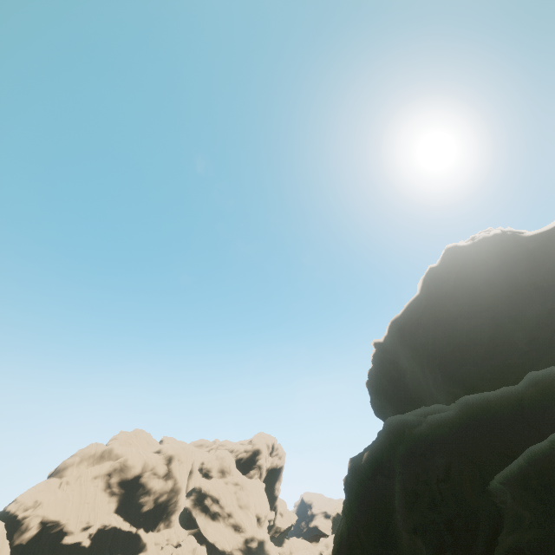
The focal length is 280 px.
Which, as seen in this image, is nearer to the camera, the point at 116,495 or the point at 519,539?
the point at 519,539

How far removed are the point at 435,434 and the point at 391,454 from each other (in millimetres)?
4351

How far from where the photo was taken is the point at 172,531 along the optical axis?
66.7m

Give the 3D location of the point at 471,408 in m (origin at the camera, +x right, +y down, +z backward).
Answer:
(14.95, 10.13, -21.41)

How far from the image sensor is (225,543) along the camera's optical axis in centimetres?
7594

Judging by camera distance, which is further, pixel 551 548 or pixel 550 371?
pixel 550 371

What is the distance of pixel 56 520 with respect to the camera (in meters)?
57.1

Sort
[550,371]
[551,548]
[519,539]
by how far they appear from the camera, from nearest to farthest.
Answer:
1. [551,548]
2. [519,539]
3. [550,371]

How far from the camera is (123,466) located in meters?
73.5

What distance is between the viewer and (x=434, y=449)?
67.2 ft

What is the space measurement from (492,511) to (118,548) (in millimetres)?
77950

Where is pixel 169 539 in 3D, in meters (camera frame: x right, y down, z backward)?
(-25.22, 61.27, -64.81)

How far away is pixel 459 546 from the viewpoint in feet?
55.8

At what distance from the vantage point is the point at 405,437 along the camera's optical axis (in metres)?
22.4

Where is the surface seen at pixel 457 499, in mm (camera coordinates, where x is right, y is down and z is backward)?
(11763, 14541, -18141)

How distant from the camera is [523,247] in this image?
35438 millimetres

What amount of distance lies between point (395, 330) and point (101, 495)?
78708 millimetres

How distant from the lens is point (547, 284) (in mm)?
32688

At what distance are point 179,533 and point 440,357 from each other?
247ft

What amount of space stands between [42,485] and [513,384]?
312ft

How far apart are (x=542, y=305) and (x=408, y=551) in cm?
2983

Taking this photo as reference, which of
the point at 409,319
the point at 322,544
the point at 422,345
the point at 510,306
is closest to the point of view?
the point at 510,306

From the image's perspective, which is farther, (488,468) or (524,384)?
(524,384)
